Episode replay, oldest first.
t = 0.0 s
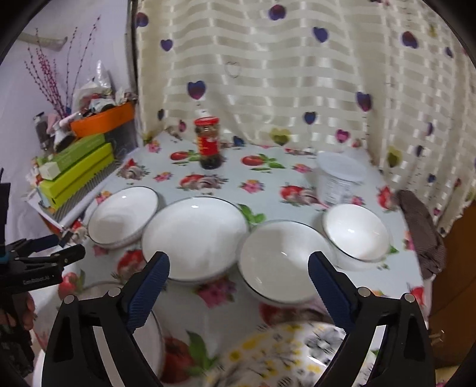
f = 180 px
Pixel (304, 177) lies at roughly 0.443 metres from the camera.
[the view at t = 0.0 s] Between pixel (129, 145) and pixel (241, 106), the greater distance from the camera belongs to pixel (129, 145).
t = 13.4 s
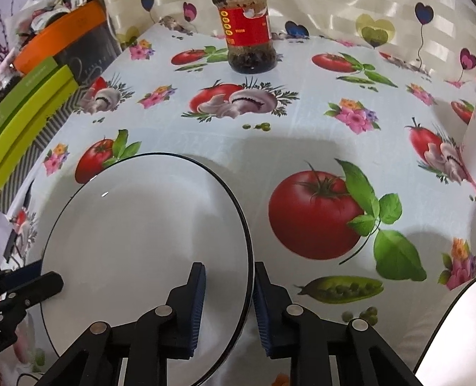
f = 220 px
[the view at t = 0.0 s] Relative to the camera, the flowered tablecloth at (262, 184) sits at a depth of 0.419 metres.
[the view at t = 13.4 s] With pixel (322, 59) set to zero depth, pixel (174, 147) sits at -0.064 metres.
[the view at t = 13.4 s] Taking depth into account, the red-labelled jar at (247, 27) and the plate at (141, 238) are 0.245 metres apart.
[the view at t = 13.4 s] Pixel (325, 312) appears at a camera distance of 0.106 metres.
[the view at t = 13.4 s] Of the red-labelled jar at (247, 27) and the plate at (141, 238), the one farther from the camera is the red-labelled jar.
